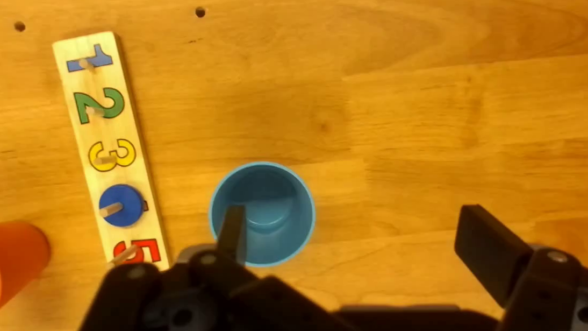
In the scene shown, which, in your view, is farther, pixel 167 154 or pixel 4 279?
pixel 167 154

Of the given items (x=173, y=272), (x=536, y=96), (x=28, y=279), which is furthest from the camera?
(x=536, y=96)

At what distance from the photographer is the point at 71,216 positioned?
0.354m

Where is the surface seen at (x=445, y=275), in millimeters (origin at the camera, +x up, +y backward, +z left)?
(-104, -374, -143)

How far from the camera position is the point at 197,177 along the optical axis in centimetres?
35.9

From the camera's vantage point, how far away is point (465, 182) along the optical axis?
0.371 meters

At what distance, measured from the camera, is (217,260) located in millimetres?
111

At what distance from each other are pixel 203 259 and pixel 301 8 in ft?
0.976

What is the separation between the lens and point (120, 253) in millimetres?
348

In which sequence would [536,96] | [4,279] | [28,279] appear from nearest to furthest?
1. [4,279]
2. [28,279]
3. [536,96]

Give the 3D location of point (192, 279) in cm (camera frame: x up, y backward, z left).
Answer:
(-3.2, -10.8, 2.8)

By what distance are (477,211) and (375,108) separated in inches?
8.78

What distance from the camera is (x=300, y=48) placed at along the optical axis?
1.173ft

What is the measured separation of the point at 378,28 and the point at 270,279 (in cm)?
31.5

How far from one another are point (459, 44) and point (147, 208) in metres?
0.317

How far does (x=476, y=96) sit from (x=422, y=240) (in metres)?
0.141

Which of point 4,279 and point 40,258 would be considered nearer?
point 4,279

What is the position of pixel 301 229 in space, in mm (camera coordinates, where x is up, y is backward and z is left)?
(-51, -311, -6)

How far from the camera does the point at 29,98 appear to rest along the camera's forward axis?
0.348 m

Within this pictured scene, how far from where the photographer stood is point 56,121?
350 millimetres

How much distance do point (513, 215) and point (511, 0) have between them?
0.196 meters

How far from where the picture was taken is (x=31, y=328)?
0.358m
